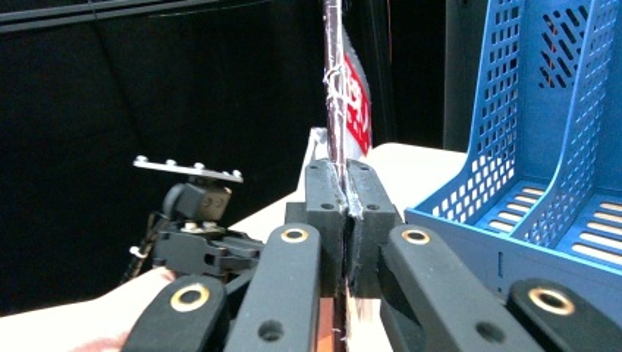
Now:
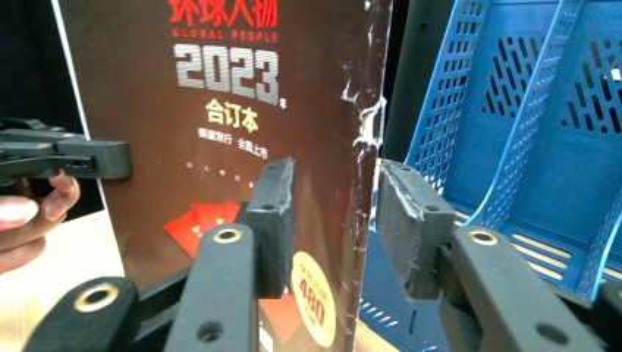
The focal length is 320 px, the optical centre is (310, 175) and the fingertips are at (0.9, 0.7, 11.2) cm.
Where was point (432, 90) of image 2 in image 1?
[481, 82]
